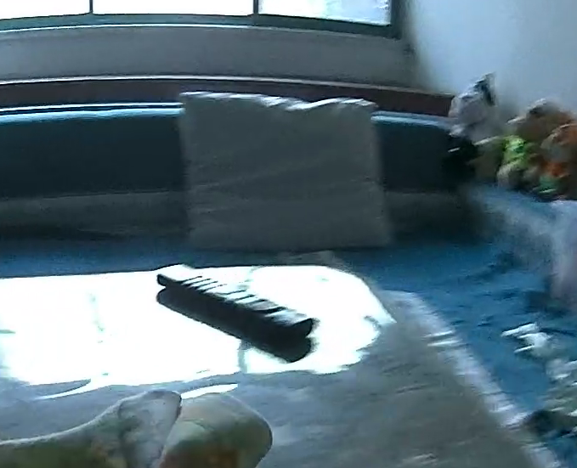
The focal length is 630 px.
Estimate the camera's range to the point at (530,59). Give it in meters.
1.989 m
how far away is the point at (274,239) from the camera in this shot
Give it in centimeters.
184.2 cm
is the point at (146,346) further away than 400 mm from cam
yes
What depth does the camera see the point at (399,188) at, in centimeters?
207.2 cm
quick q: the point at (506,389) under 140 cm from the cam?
yes
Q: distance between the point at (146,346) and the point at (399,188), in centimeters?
168.5 cm
